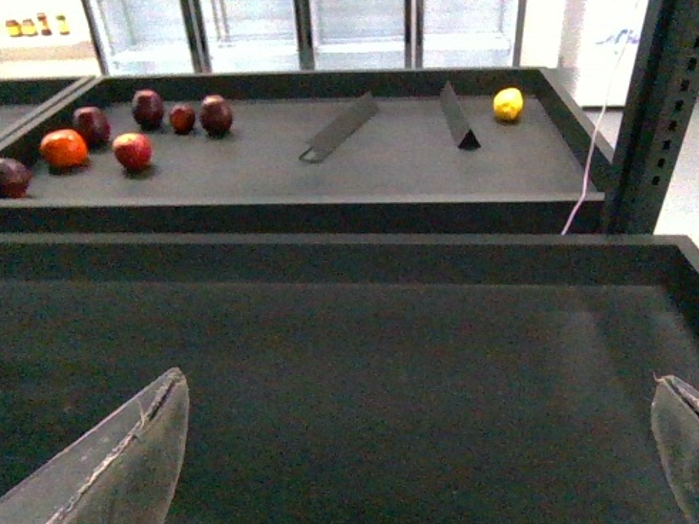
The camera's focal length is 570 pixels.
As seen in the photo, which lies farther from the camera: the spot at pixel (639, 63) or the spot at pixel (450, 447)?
the spot at pixel (639, 63)
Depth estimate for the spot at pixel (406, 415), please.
61.1 centimetres
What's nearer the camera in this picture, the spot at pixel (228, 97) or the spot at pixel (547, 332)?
the spot at pixel (547, 332)
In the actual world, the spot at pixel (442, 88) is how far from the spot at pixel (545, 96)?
27.1 centimetres
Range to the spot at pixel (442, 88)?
150.2 centimetres
